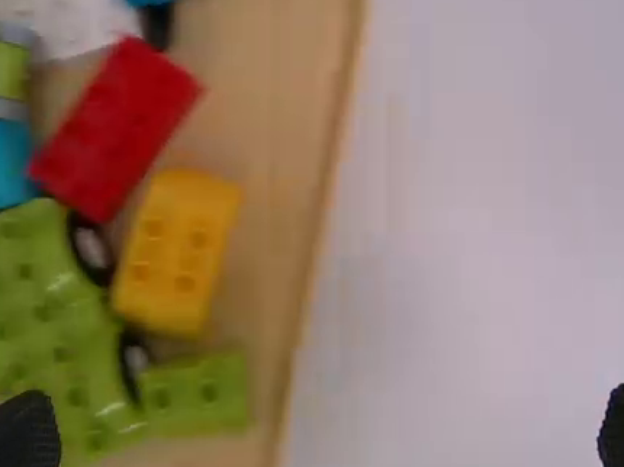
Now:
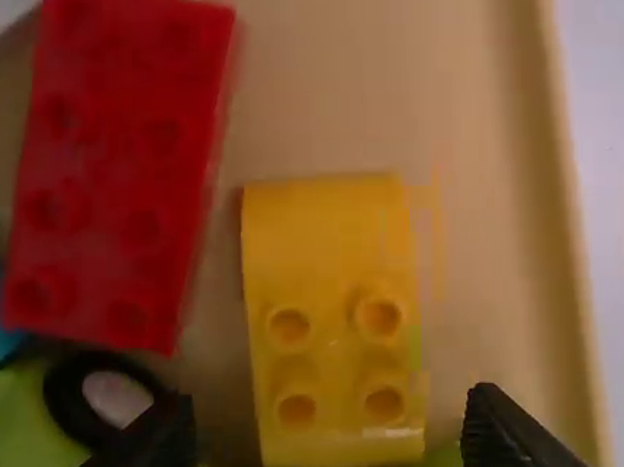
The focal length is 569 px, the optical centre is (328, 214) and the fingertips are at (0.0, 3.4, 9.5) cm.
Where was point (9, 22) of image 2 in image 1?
[98, 46]
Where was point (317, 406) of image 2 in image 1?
[151, 274]
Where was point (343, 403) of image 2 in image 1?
[164, 277]
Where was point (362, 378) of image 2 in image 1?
[179, 267]
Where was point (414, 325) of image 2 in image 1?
[215, 251]
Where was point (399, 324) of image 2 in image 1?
[207, 246]
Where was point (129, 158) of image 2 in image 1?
[121, 124]
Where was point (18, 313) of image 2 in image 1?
[41, 171]
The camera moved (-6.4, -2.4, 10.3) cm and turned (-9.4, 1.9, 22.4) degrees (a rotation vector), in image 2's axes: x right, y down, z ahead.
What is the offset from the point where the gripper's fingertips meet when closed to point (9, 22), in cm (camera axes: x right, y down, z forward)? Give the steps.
Match in image 1: (98, 46)
Lens distortion: small
With the camera's turn undone = (98, 46) rotated by (9.4, -1.9, -22.4) degrees = (-5, 52)
Disparity in y = 52 - 22 = 30 px
Pixels from centre = 52 - 214 = -162 px
Depth = (focal length * move down - pixels from centre * move ahead) / disparity = (569 * (-2.4) - (-162) * 10.3) / 30 = (-1365.6 - (-1668.6)) / 30 = 303 / 30 = 10.1 cm
Right of the camera = (x - centre x) * depth / focal length = (9 - 328) * 10.1 / 569 = -5.7 cm
Down from the camera = (y - centre y) * depth / focal length = (22 - 214) * 10.1 / 569 = -3.4 cm
Offset = (right, down, depth) - fingertips = (-5.7, -3.4, 10.1) - (0.0, 3.4, 9.5) = (-5.7, -6.8, 0.6) cm
Would closing now pinch that exact spot? no
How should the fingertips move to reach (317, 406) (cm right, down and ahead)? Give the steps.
Match in image 1: (151, 274)
Lens distortion: small
With the camera's turn undone = (151, 274) rotated by (9.4, -1.9, -22.4) degrees = (151, 249)
Disparity in x = 151 - 317 = -166 px
Pixels from centre = 151 - 328 = -177 px
Depth = (focal length * move right - pixels from centre * move ahead) / disparity = (569 * (-6.4) - (-177) * 10.3) / (-166) = (-3641.6 - (-1823.1)) / (-166) = -1818.5 / (-166) = 11.0 cm
Right of the camera = (x - centre x) * depth / focal length = (317 - 328) * 11.0 / 569 = -0.2 cm
Down from the camera = (y - centre y) * depth / focal length = (406 - 214) * 11.0 / 569 = 3.7 cm
Offset = (right, down, depth) - fingertips = (-0.2, 3.7, 11.0) - (0.0, 3.4, 9.5) = (-0.2, 0.3, 1.5) cm
Would closing now pinch that exact spot? maybe
